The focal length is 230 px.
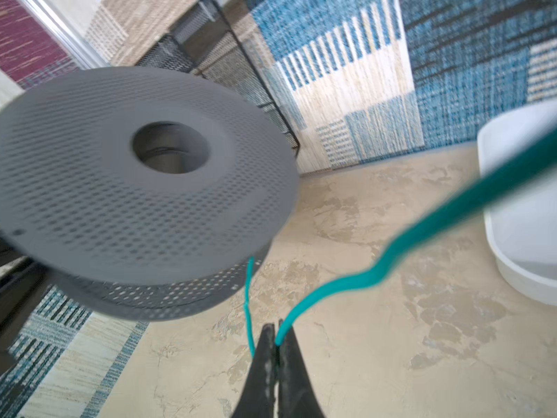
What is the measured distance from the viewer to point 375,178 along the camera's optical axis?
1.550 ft

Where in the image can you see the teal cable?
(452, 213)

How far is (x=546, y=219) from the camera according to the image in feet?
0.93

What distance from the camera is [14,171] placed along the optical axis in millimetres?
103

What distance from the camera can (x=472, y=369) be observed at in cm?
24.3

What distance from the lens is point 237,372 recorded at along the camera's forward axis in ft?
1.23

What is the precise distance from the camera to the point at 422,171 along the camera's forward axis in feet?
1.39

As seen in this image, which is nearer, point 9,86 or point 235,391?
point 235,391

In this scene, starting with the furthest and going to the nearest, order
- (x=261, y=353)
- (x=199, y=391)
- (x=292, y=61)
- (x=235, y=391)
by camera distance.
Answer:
(x=292, y=61) > (x=199, y=391) > (x=235, y=391) > (x=261, y=353)

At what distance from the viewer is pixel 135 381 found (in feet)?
1.57

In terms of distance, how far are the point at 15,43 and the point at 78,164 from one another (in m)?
0.66

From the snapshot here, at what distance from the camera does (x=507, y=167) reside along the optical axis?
0.234 ft

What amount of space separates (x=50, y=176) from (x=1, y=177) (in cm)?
1.7

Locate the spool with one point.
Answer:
(134, 173)

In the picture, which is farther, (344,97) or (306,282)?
(344,97)

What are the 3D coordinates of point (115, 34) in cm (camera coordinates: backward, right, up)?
(-51.2, -36.1, 36.2)

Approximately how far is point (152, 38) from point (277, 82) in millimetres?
282

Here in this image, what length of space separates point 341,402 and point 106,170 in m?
0.33

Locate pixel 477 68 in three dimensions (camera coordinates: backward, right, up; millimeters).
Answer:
(-363, 308, 203)
